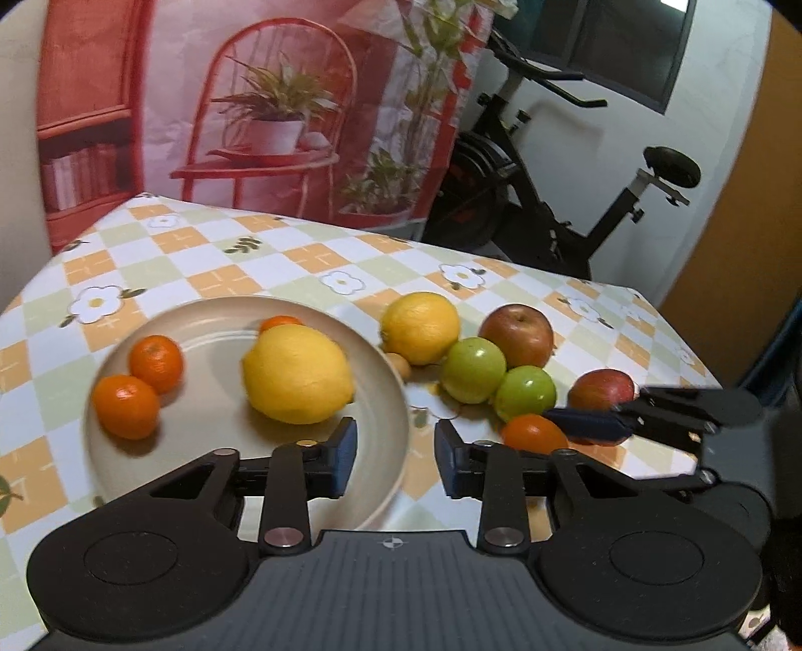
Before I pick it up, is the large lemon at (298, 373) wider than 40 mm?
yes
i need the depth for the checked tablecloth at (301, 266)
36.3 cm
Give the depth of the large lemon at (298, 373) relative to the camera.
18.5 cm
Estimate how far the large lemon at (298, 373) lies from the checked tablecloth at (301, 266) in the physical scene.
20.3 cm
